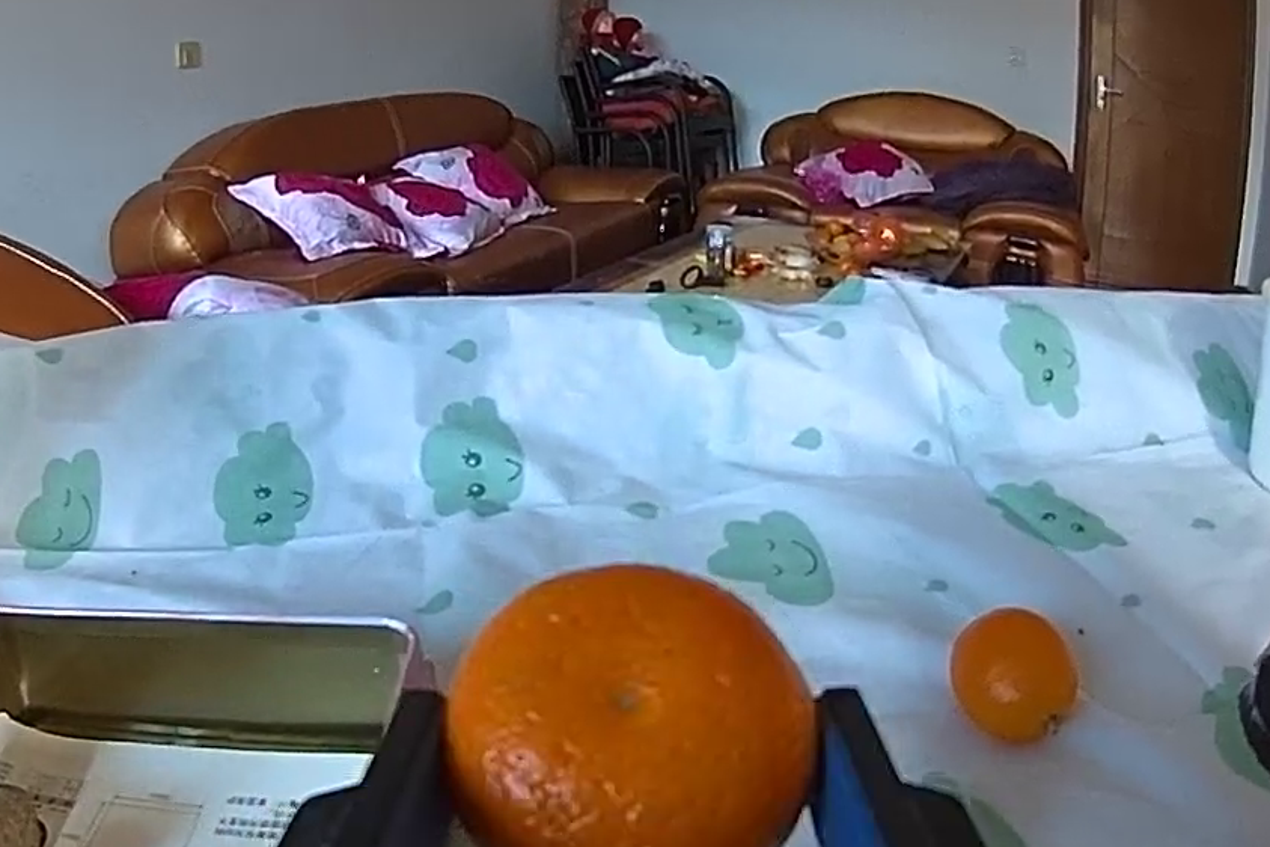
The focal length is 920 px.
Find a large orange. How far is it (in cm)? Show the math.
Position in the image: (627, 716)
Opposite edges: (448, 743), (814, 743)
Span in the image = 814 - 448 = 366 px
Real span ≈ 4.2 cm
Distance from the camera = focal length · real span / span in the image = 920 · 4.2 / 366 = 10.6 cm
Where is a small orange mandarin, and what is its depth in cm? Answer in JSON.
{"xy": [1013, 662], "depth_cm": 23.4}
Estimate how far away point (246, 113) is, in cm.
272.8
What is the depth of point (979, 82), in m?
3.824
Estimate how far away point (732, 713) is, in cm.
10.0
